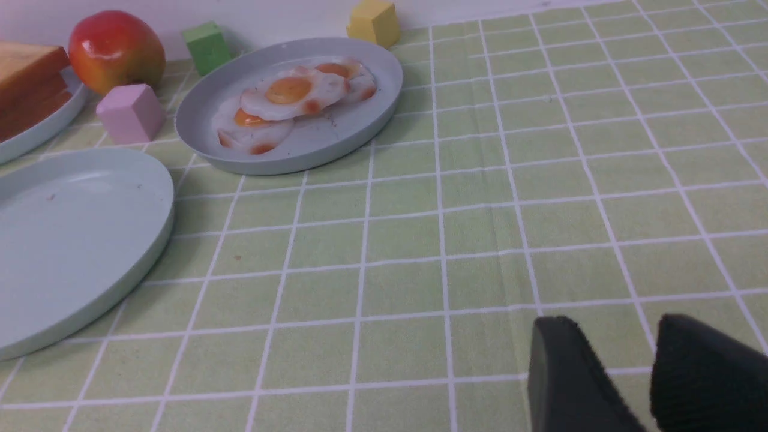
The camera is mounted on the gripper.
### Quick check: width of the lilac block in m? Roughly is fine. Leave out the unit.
0.05

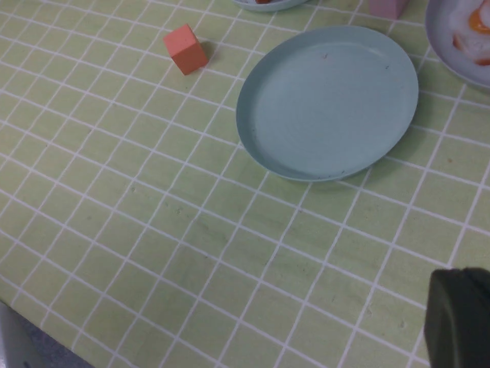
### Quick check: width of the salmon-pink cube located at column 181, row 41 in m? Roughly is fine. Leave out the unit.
0.04

